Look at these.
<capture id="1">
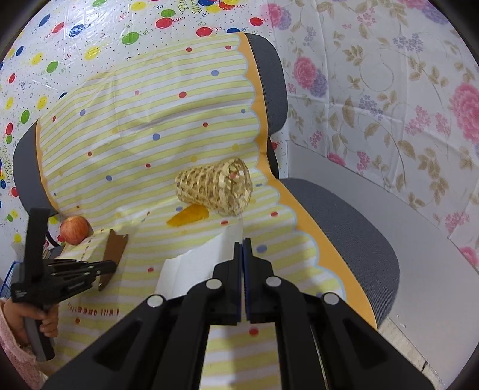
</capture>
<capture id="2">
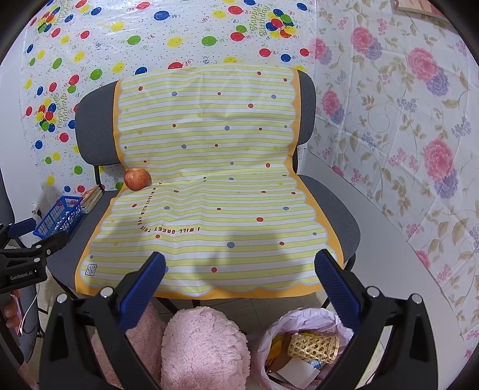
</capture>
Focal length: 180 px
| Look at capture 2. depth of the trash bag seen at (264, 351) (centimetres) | 33 |
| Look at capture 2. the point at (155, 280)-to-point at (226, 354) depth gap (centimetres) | 13 |
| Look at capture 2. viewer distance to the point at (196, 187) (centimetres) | 51 |
